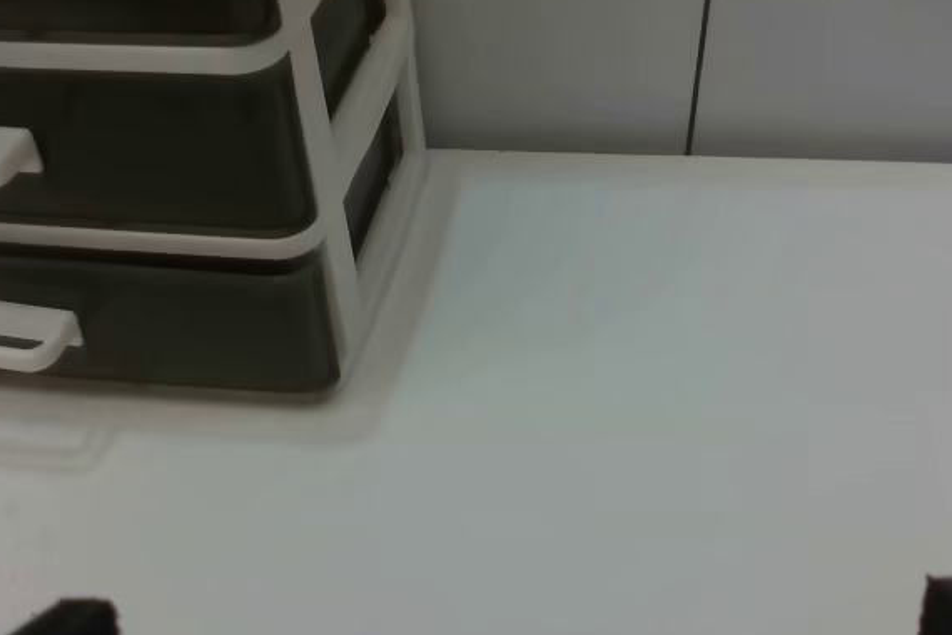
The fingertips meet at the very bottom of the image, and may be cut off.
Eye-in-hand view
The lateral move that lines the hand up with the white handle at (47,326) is 19.0 centimetres to the left.
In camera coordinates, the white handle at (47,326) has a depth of 45.7 centimetres.
